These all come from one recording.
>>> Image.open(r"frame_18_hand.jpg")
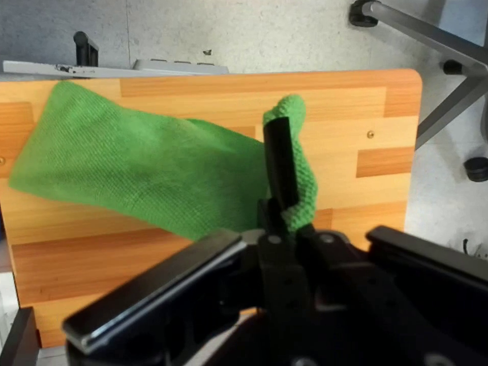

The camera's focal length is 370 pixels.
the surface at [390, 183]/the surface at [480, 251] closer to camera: the surface at [390, 183]
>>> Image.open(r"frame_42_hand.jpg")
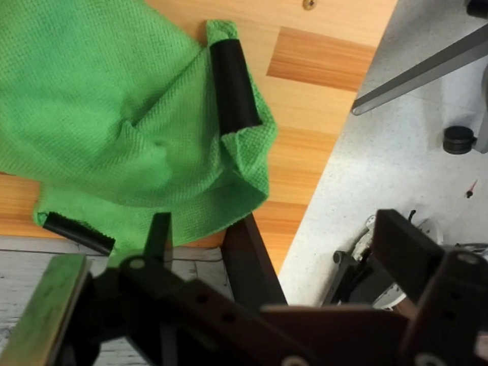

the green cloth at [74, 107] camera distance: 201 millimetres
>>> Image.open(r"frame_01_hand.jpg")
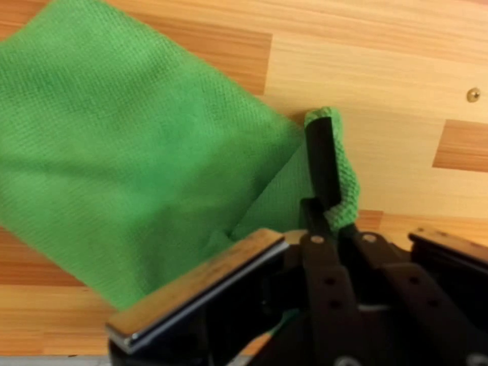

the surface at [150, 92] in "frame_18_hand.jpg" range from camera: 318 millimetres
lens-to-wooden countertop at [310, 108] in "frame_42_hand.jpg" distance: 254 millimetres
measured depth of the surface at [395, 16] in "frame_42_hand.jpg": 857 millimetres
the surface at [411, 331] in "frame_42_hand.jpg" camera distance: 86 millimetres
